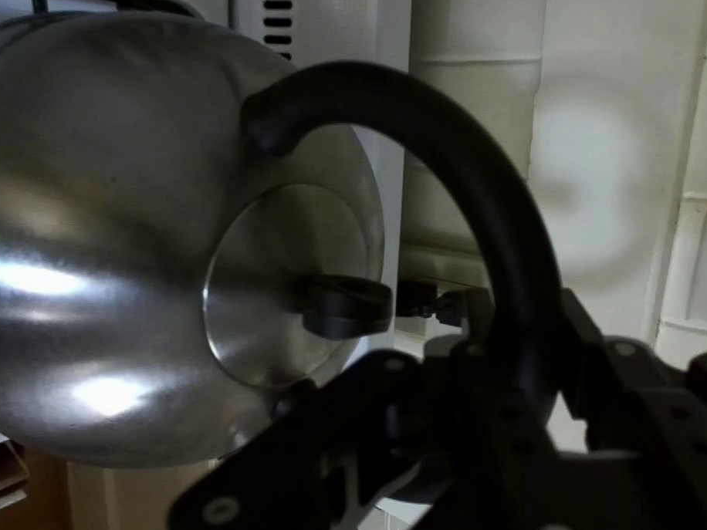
the camera and point [58, 158] less than 26 cm apart?
Yes.
What's the 3D distance point [117, 356] to point [47, 512]?
143.9 cm.
Guess how far point [346, 173] is from the lens.
18.5 cm.
How far is it from point [58, 158] over to point [325, 328]?
7.9 cm.
Which is closer: point [404, 251], point [325, 328]?
Point [325, 328].
Depth to point [117, 356], please.
15.3 cm.
please estimate depth for point [47, 512]
134.1 cm.
How far is point [295, 126] from where the picture was taken?
15.2 cm.
